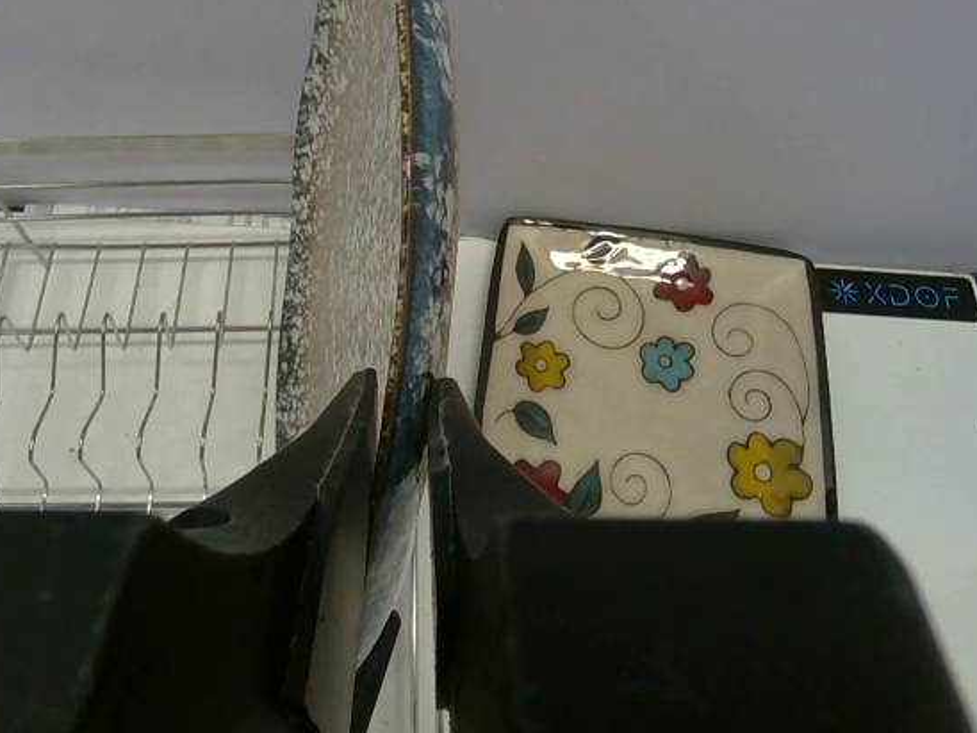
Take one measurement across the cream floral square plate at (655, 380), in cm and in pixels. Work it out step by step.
Real size ≈ 21.4 cm
Opposite edges: (480, 367), (824, 371)
Size in pixels = √((824 − 480)² + (371 − 367)²) = 344 px
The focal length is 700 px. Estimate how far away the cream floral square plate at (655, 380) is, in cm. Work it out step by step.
Distance = focal length × real size ÷ size in pixels = 700 × 21.4 ÷ 344 = 43.5 cm
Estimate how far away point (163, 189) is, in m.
0.473
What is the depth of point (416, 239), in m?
0.125
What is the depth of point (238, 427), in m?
0.438
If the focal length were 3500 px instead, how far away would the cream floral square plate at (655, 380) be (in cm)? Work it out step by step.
Distance = focal length × real size ÷ size in pixels = 3500 × 21.4 ÷ 344 = 217.7 cm
